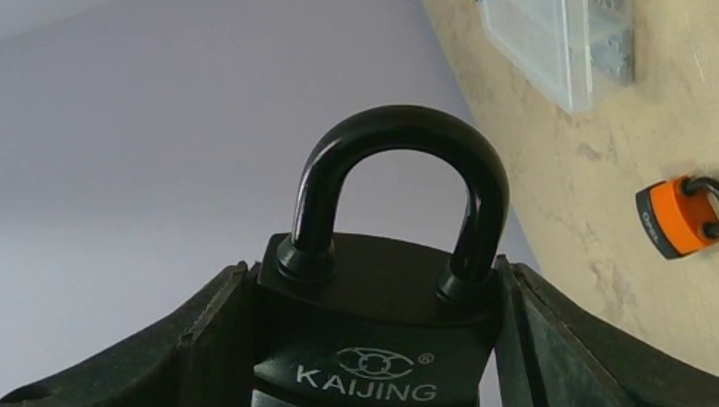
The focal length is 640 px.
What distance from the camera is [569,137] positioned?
510 millimetres

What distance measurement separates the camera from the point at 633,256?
482 millimetres

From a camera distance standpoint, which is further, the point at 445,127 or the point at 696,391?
the point at 445,127

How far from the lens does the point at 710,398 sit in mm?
65

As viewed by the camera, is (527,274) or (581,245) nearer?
(527,274)

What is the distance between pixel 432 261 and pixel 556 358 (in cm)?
5.0

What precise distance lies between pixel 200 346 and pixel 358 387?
5.3 centimetres

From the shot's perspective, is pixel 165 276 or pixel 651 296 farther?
pixel 165 276

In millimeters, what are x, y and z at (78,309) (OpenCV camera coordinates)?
(-340, 128, 792)

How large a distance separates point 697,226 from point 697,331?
0.119 meters

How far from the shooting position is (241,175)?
81.3cm

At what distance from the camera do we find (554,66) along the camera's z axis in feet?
1.245

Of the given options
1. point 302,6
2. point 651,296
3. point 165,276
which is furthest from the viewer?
point 302,6

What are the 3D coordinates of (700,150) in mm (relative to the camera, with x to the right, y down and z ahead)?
(189, -29, 339)

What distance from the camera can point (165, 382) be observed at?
8.0 cm

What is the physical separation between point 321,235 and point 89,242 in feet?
2.467

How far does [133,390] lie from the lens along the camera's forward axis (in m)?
0.073

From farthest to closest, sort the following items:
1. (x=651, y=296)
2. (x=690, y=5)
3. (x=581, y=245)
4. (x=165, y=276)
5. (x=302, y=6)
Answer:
(x=302, y=6) → (x=165, y=276) → (x=581, y=245) → (x=651, y=296) → (x=690, y=5)

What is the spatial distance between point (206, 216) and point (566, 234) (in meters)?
0.438

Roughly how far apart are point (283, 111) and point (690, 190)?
568mm

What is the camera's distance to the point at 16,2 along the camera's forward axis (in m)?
0.791

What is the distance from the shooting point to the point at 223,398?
0.348 feet

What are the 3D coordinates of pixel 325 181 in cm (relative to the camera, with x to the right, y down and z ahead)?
(-0.6, -0.4, 12.0)
